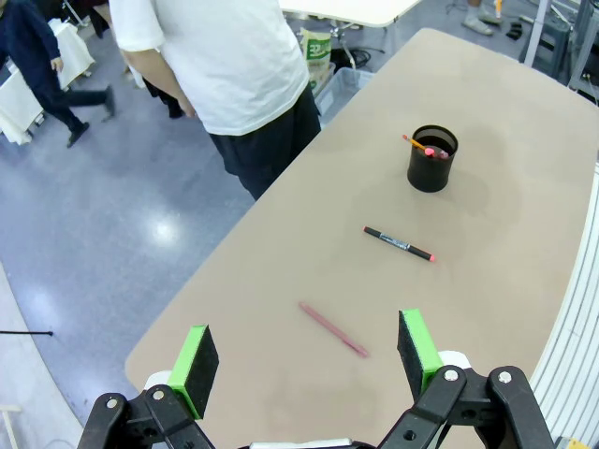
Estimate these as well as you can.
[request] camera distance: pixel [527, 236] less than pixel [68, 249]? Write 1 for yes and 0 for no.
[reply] 1
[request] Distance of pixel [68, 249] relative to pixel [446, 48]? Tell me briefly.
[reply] 2363 mm or so.
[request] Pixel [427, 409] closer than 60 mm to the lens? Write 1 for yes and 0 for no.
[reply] 0
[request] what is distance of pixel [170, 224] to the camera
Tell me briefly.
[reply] Around 1850 mm.
